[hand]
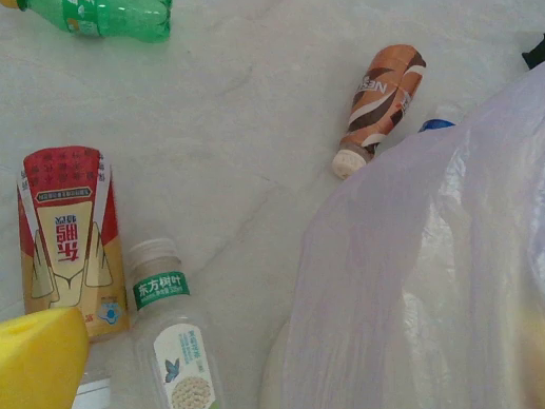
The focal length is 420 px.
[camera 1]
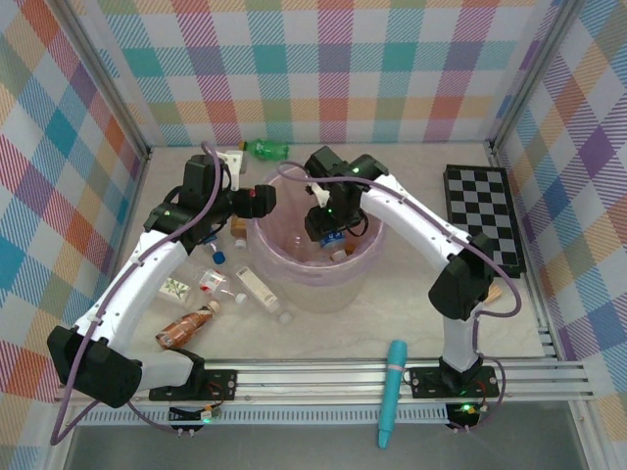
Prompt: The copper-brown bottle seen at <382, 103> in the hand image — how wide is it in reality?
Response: 5.3 cm

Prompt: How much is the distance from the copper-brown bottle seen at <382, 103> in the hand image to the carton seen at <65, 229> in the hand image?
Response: 31.0 cm

